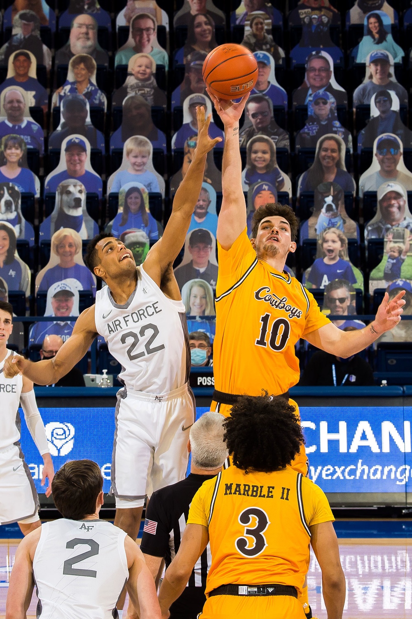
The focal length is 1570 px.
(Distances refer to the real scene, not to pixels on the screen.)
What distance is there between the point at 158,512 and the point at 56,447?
6453 millimetres

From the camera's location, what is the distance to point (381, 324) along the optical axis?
7.95 metres

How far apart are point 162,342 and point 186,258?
10.9 m

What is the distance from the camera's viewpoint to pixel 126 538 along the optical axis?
5.42 m

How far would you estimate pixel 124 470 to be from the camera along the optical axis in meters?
8.23

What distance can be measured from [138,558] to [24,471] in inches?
212

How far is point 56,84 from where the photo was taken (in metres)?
24.7

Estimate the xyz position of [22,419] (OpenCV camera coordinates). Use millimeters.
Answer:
(-1584, 948, 13555)

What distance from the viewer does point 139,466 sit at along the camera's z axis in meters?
8.23

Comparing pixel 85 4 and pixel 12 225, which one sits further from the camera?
pixel 85 4

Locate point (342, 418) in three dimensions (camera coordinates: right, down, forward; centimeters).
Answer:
(114, 92, 1316)

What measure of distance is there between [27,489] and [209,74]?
11.0 feet

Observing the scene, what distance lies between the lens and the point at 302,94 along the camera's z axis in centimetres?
2311

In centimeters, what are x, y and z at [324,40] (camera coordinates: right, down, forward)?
(185, -419, 2436)

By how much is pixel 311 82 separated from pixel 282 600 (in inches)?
730

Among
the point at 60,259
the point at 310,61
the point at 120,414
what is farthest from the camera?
the point at 310,61

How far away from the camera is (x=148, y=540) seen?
6.71 meters

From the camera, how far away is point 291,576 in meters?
5.27

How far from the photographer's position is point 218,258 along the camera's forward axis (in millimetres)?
8336

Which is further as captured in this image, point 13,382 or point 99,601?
point 13,382

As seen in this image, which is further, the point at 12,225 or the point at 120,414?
the point at 12,225

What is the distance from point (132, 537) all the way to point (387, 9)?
698 inches

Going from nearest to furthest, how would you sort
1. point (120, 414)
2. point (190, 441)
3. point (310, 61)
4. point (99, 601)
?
point (99, 601), point (190, 441), point (120, 414), point (310, 61)
